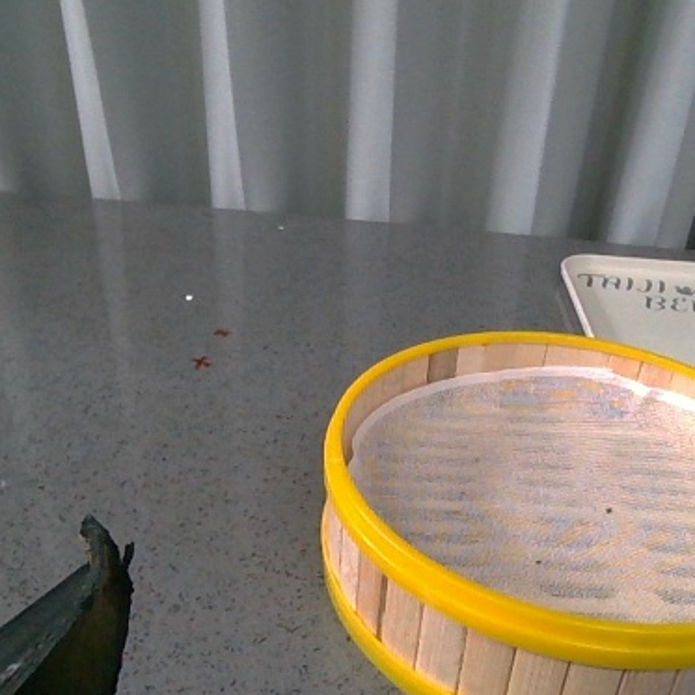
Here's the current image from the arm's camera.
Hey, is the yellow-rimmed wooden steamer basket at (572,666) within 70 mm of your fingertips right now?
no

